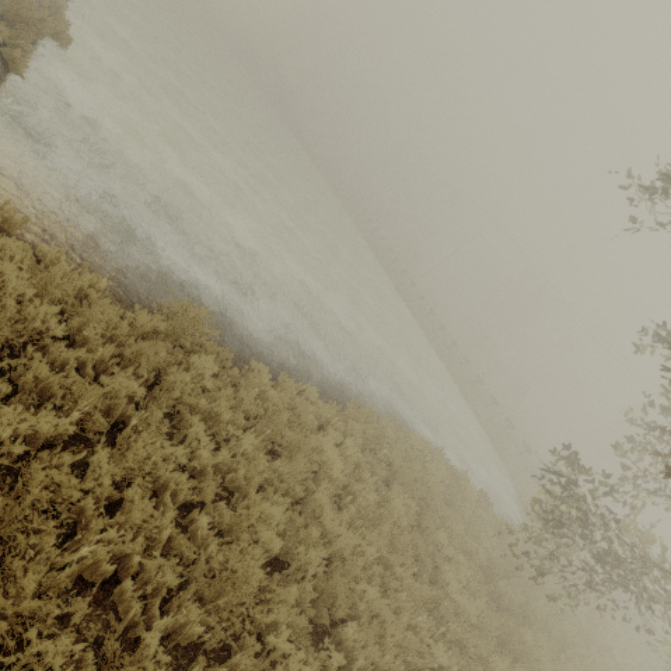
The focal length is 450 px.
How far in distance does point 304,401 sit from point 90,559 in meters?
5.37

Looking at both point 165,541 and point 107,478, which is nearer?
point 107,478

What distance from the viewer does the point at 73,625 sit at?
358 cm

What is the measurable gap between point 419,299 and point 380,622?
34846 millimetres

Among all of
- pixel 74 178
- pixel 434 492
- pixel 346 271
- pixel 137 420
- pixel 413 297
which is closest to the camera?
pixel 137 420

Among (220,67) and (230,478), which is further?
(220,67)

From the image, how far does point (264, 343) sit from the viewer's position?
994cm

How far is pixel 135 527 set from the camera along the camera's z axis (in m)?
4.10

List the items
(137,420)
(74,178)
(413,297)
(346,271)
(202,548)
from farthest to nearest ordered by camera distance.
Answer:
(413,297) > (346,271) > (74,178) > (137,420) > (202,548)

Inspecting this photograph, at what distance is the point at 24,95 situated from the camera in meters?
8.73

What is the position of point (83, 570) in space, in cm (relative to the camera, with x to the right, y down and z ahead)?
(-218, 203, 384)

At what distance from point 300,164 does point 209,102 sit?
56.4 feet

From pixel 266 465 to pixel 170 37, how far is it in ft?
113

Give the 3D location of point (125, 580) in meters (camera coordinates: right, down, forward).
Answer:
(-1.86, 2.16, 3.93)

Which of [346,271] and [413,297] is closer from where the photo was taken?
[346,271]

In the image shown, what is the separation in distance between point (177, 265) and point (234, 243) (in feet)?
14.1

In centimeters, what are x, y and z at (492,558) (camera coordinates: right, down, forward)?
(424, 603, 1216)

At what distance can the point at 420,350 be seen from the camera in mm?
29220

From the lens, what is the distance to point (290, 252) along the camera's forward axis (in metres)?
18.1

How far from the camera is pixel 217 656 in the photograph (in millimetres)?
4388
